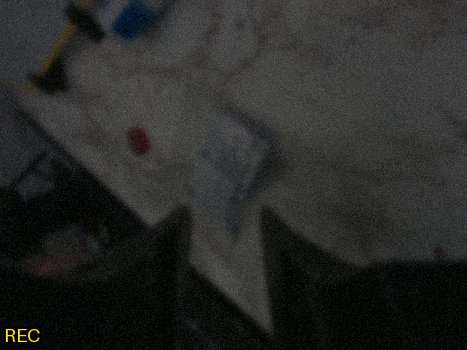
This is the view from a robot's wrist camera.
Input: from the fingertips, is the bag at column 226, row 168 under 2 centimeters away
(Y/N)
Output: N
